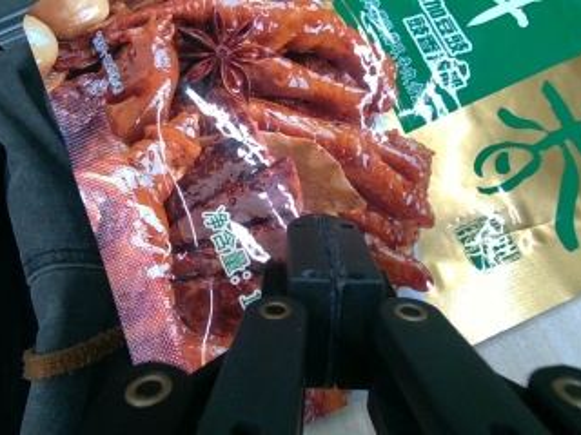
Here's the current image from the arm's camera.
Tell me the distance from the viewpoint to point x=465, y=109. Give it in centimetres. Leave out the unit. 11.4
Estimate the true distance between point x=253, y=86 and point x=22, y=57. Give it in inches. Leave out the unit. 9.0
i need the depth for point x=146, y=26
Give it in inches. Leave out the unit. 4.7
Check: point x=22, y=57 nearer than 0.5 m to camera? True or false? True
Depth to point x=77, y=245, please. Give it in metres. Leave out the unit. 0.195
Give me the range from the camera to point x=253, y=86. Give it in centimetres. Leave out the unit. 11.6
